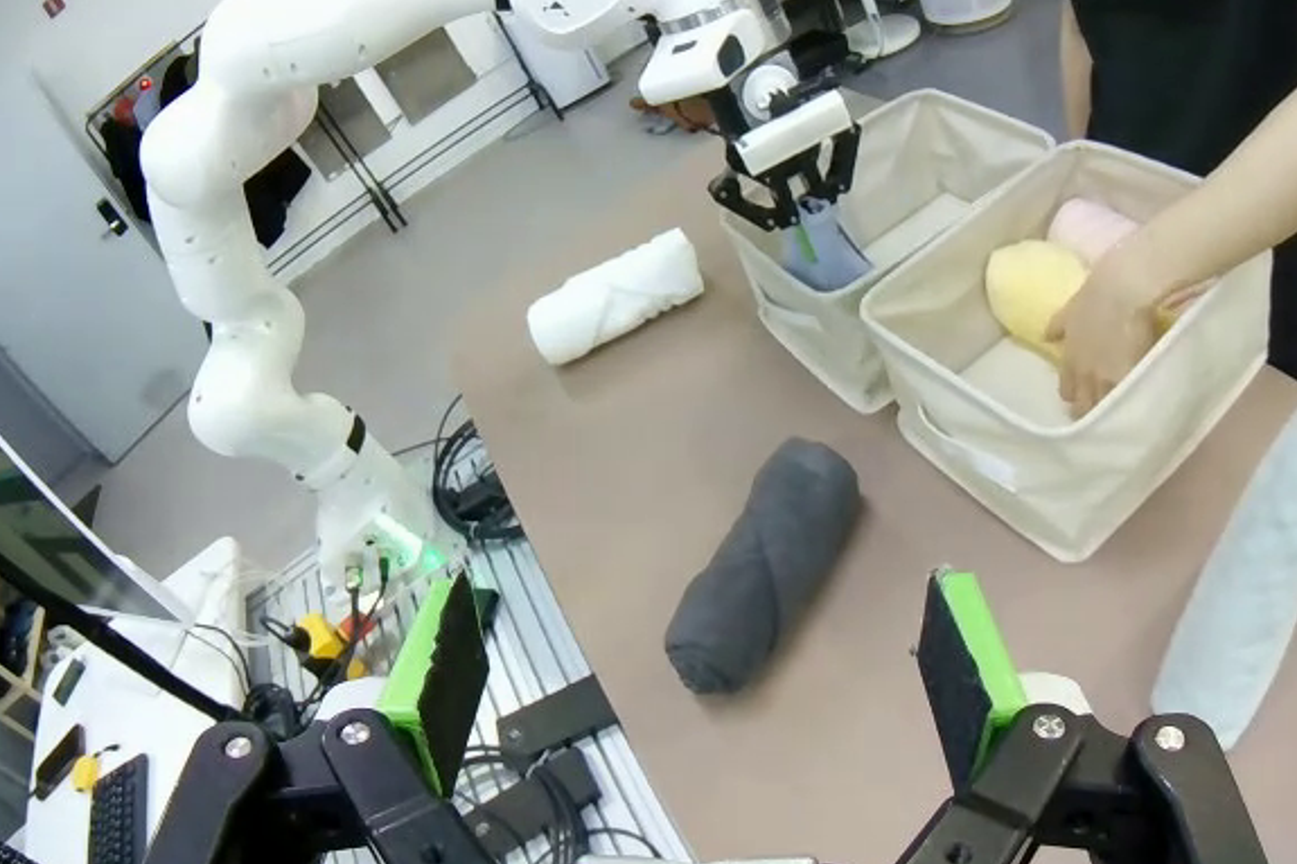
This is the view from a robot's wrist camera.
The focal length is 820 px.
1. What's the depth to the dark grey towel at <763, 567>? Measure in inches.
22.7 inches
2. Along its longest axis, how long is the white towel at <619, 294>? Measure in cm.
21.1 centimetres
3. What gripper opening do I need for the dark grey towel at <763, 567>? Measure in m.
0.081 metres
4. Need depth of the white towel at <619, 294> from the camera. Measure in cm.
93.1 centimetres
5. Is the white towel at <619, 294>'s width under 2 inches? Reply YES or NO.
NO
